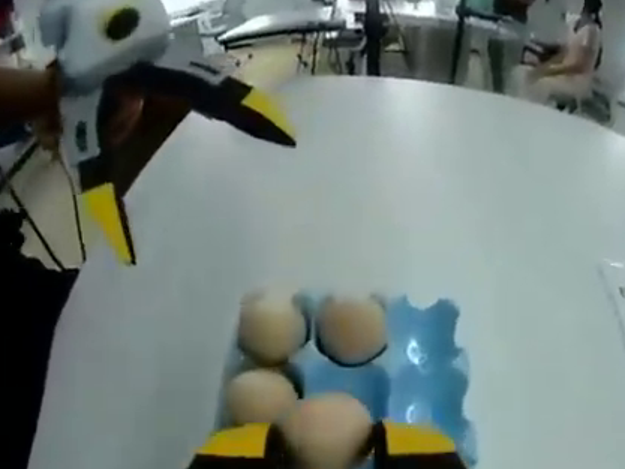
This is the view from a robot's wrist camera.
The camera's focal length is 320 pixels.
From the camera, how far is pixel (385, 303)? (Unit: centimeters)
About 19.3 centimeters.
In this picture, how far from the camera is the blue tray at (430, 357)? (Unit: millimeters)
About 177 millimeters.
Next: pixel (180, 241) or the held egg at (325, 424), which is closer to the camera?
The held egg at (325, 424).
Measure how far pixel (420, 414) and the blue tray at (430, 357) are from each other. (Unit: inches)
About 1.5 inches.
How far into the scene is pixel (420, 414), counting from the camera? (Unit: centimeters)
About 15.5 centimeters.
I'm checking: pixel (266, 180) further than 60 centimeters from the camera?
No.
